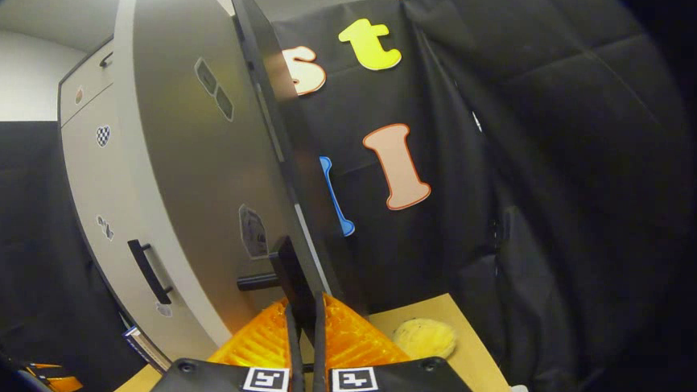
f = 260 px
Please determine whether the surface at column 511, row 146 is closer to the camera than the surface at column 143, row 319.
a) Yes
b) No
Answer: b
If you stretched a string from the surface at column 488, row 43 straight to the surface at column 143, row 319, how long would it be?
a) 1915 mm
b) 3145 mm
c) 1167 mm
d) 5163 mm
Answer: c
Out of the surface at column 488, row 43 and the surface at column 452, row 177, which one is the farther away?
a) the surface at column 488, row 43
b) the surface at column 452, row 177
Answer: b
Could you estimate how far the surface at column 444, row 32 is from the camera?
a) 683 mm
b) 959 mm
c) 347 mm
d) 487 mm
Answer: a
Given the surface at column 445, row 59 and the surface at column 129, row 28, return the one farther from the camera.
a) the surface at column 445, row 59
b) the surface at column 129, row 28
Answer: a
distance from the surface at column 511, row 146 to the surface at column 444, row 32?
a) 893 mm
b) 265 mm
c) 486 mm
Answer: c
